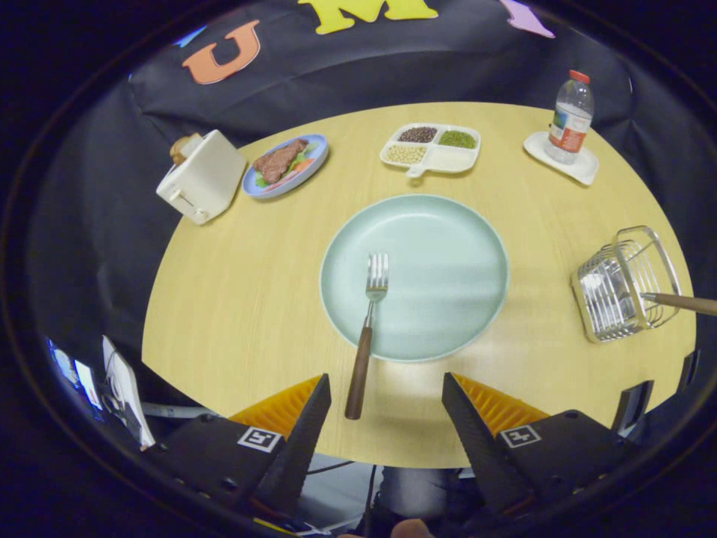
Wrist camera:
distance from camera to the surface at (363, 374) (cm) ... 18
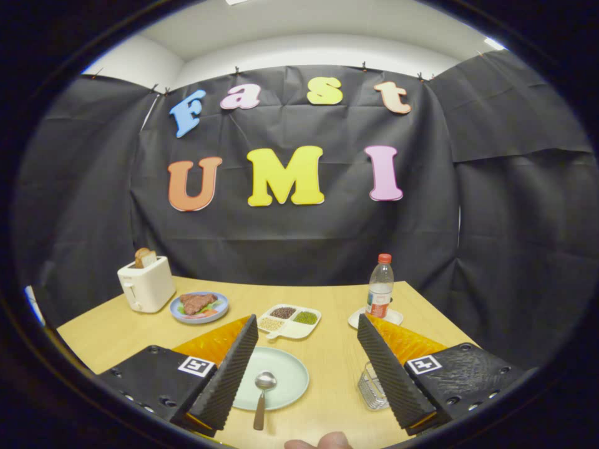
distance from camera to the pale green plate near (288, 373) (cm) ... 27
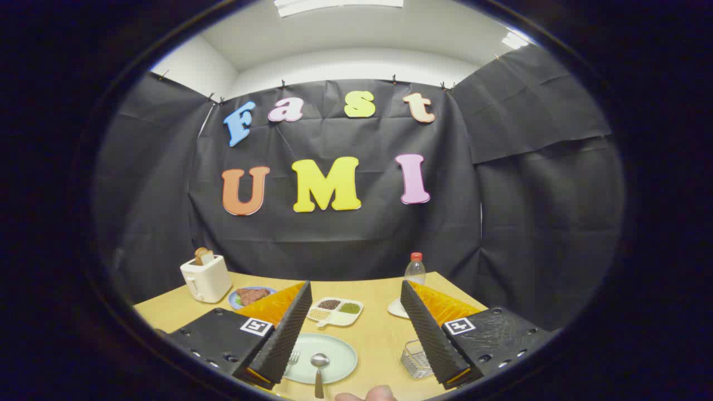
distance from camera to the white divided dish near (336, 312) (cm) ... 45
